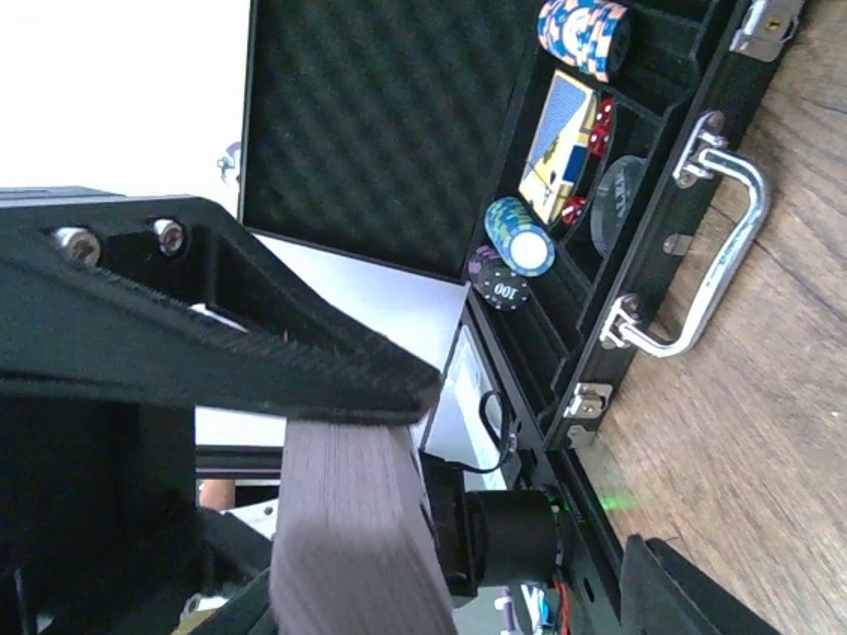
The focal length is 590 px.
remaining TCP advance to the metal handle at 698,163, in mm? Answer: roughly 213mm
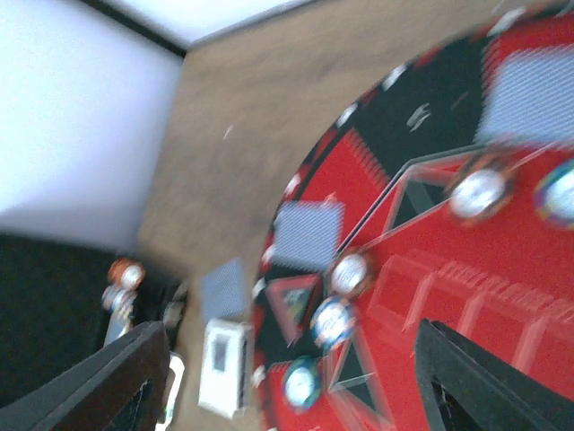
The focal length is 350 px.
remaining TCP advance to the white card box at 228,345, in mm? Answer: roughly 223mm
